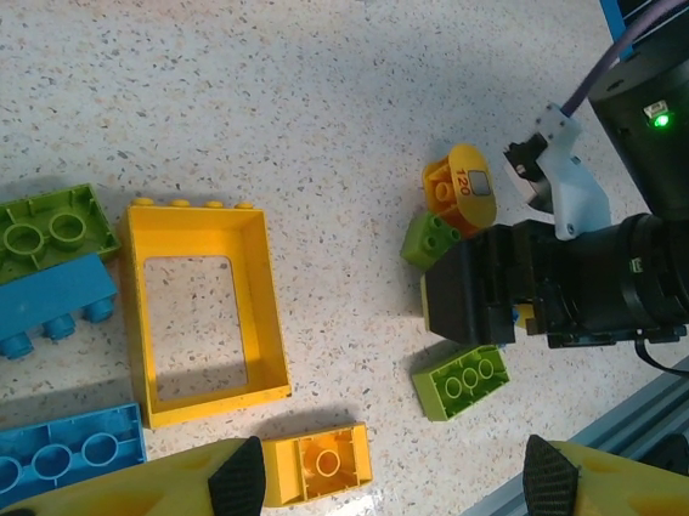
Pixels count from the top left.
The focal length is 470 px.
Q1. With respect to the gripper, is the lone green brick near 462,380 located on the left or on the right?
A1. Right.

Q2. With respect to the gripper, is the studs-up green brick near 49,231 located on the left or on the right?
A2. Left.

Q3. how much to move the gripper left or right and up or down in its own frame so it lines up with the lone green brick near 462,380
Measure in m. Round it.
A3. 0.04 metres right, then 0.12 metres down.

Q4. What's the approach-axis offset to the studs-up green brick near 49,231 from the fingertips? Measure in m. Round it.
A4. Roughly 0.12 metres.

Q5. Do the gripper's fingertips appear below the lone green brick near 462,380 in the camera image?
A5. Yes.

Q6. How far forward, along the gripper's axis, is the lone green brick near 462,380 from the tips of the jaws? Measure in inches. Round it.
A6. Roughly 7 inches.

